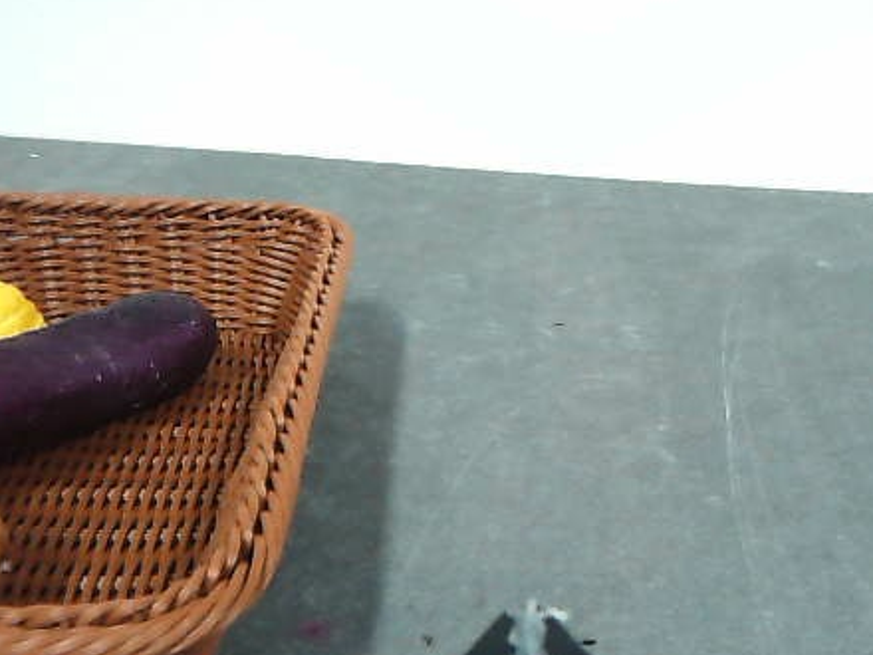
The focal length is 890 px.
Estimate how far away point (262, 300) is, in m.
0.426
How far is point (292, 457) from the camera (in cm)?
26.4
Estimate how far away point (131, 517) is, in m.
0.310
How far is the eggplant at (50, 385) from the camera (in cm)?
30.7
